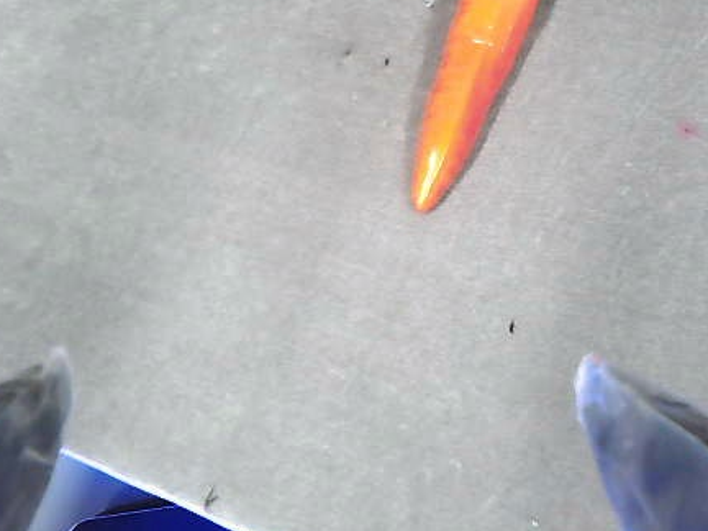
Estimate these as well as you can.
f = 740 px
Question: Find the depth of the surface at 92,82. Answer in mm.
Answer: 434 millimeters.

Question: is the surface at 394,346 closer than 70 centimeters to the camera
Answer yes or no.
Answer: Yes.

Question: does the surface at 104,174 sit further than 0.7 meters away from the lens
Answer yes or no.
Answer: No.

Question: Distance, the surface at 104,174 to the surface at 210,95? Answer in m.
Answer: 0.075 meters.

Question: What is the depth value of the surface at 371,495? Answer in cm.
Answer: 33.6 centimeters.

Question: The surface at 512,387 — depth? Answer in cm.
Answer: 34.2 centimeters.

